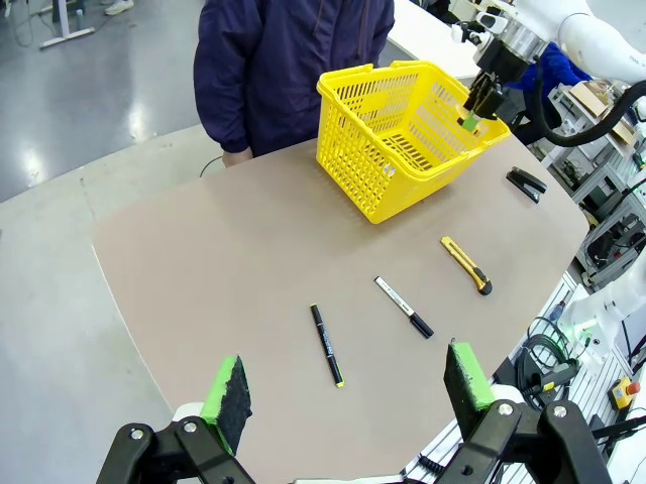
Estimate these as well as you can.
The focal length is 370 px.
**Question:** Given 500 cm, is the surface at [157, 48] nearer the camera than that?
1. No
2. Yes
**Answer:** 2

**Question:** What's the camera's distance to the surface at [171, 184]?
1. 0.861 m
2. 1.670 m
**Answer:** 2

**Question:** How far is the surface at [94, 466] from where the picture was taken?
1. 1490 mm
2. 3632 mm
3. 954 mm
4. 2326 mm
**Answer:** 3

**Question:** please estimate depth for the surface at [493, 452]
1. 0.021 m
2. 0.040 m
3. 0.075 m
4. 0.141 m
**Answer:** 3

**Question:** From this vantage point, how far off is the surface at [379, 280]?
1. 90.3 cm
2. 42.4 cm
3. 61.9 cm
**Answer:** 3

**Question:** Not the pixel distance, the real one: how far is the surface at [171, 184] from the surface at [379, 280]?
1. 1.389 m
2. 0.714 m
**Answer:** 1

